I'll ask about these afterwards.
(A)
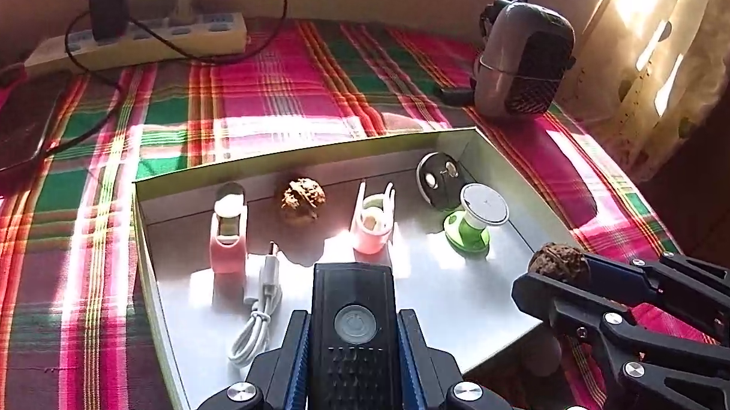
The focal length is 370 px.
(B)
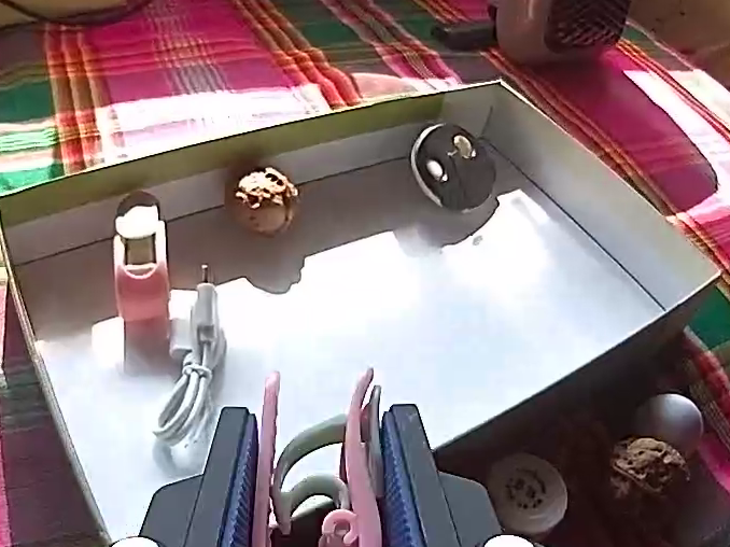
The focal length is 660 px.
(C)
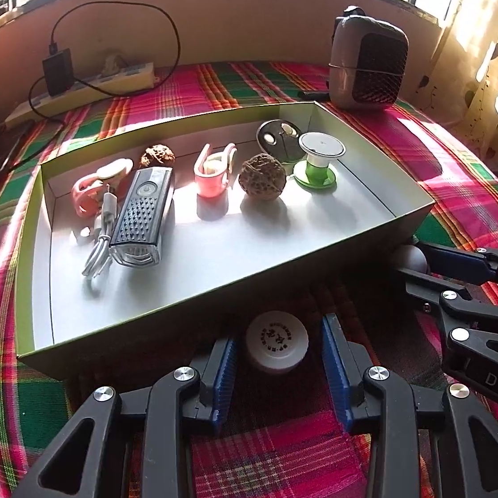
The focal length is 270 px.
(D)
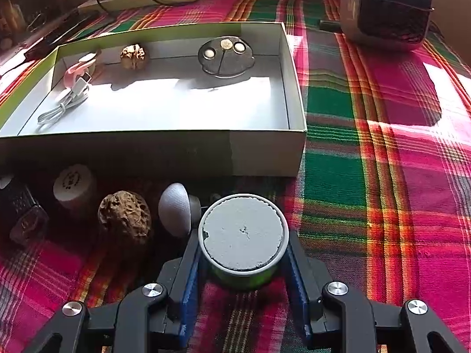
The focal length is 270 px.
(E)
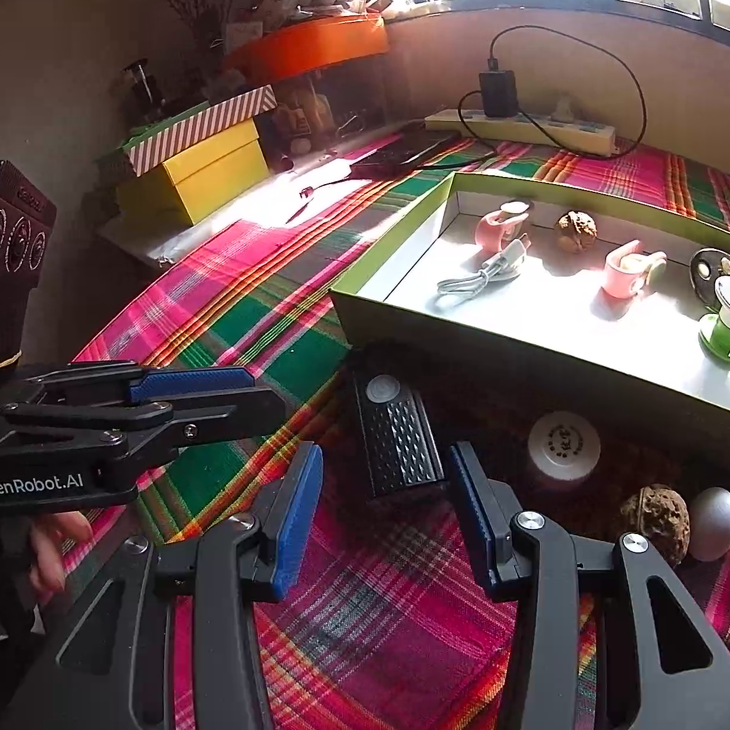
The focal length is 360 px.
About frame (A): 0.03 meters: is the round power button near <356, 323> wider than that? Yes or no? No.
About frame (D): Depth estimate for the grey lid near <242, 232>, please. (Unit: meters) 0.100 meters.
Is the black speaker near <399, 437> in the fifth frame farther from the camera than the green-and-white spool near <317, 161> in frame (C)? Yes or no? No.
